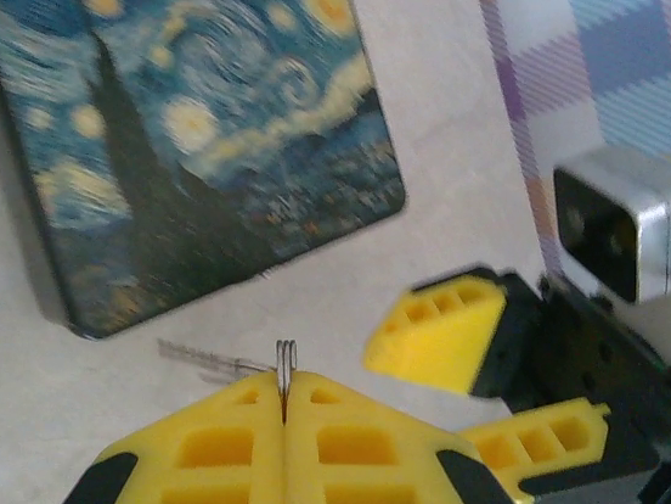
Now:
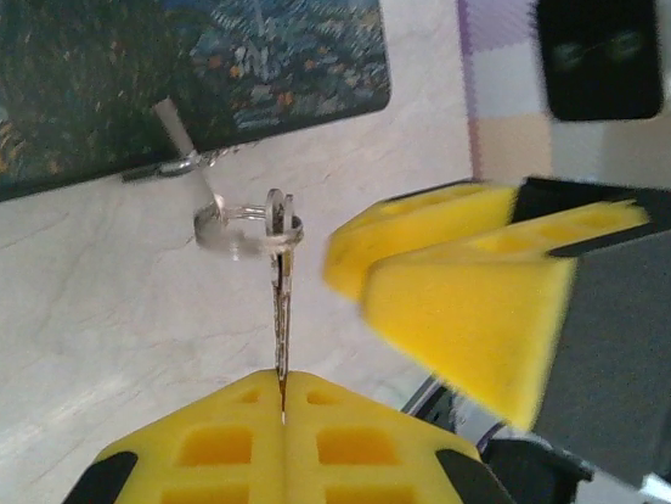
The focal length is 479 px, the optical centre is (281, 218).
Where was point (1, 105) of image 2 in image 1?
[133, 275]
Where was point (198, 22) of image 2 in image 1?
[243, 194]
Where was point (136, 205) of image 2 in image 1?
[220, 302]
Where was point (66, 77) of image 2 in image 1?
[166, 250]
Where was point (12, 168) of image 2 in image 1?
[140, 308]
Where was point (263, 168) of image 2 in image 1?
[317, 260]
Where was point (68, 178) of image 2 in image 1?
[169, 308]
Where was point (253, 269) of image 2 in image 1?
[315, 342]
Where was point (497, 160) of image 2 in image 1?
hidden
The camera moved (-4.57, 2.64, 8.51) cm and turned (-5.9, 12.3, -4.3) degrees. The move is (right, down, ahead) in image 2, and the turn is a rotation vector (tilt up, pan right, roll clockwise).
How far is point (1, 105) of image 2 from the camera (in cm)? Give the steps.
In image 1: (133, 275)
Lens distortion: small
With the camera's turn undone = (133, 275) rotated by (5.9, -12.3, 4.3) degrees = (9, 212)
Parallax in y = 212 − 105 = 107 px
Pixels from centre = 212 − 218 = -6 px
Depth = (focal length × move down − pixels from centre × move ahead) / parallax = (479 × 2.64 − (-6) × 8.51) / 107 = (1264.56 − (-51.06)) / 107 = 1315.62 / 107 = 12.3 cm
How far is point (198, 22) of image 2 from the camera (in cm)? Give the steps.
In image 1: (243, 194)
Lens distortion: small
With the camera's turn undone = (243, 194) rotated by (5.9, -12.3, 4.3) degrees = (139, 135)
Parallax in y = 135 − 22 = 113 px
Pixels from centre = 135 − 218 = -83 px
Depth = (focal length × move down − pixels from centre × move ahead) / parallax = (479 × 2.64 − (-83) × 8.51) / 113 = (1264.56 − (-706.33)) / 113 = 1970.89 / 113 = 17.4 cm
